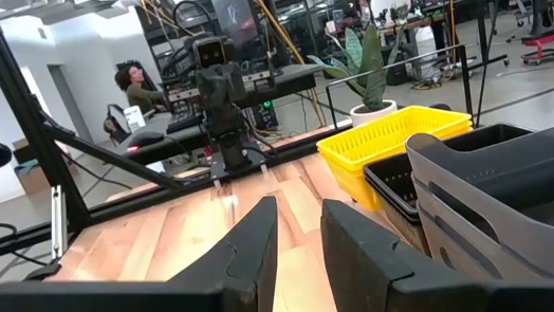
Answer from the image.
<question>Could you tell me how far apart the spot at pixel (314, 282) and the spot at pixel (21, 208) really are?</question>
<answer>410.0 cm or so.</answer>
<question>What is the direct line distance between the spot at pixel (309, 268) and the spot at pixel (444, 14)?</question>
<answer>They're about 384.2 cm apart.</answer>
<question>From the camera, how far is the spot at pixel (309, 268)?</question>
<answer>Looks like 41.0 cm.</answer>
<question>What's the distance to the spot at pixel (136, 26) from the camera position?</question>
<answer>427.9 cm, roughly.</answer>
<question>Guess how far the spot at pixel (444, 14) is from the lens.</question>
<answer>Maybe 348.0 cm.</answer>
